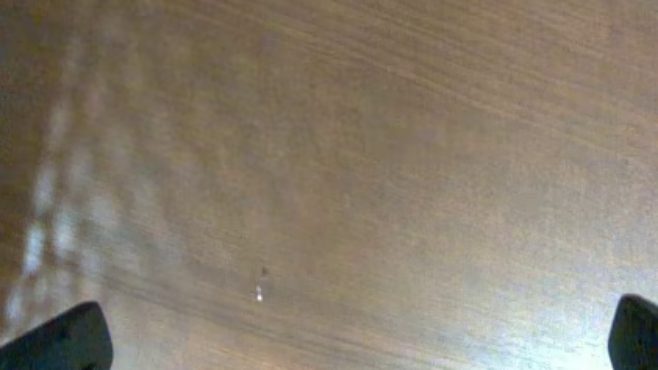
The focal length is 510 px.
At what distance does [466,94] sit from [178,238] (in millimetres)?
176

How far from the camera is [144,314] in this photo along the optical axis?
308 mm

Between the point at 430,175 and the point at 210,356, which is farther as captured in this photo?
the point at 210,356

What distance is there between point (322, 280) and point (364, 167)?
69mm

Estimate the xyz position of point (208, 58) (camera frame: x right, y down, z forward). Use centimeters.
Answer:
(-6.3, -6.7, 26.7)

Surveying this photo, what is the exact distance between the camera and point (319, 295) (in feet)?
0.95

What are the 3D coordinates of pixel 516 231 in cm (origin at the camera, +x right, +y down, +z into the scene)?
(10.1, 2.5, 26.8)

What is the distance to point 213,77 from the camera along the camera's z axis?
0.882ft

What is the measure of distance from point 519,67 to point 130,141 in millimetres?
211

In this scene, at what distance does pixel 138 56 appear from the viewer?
0.891ft

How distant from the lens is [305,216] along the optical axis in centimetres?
28.1

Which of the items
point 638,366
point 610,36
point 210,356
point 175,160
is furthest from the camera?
point 210,356

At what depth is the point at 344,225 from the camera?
0.916 feet

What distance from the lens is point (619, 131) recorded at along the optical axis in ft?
0.81

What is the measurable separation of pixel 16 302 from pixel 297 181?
0.19m

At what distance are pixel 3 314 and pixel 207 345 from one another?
12.4cm

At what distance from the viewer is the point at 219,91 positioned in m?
0.27

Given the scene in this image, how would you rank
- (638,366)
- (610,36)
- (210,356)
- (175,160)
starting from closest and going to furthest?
1. (638,366)
2. (610,36)
3. (175,160)
4. (210,356)

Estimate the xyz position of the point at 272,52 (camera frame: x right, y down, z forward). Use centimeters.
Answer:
(-2.9, -6.9, 26.2)

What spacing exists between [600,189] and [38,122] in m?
0.31

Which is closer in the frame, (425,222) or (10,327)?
(425,222)

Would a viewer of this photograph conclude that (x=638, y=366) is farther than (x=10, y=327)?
No

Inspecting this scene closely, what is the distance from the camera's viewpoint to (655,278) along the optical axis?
0.867ft
